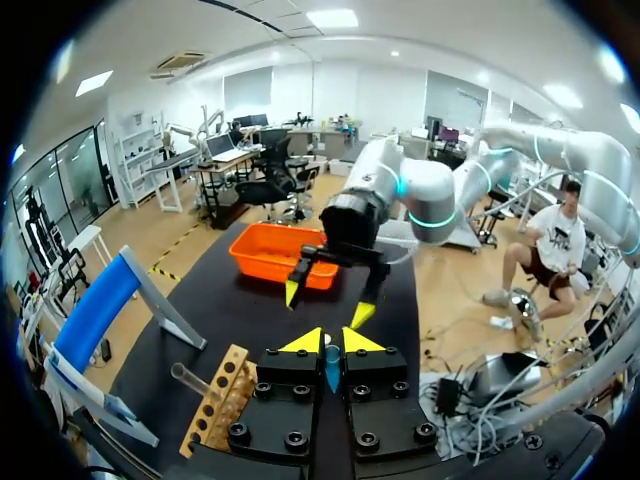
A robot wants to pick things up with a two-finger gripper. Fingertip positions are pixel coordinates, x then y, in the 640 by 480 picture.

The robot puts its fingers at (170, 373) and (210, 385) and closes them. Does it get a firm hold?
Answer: Yes

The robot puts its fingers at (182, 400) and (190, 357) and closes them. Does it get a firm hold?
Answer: Yes

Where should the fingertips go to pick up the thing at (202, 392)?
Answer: [[182, 391], [196, 366]]

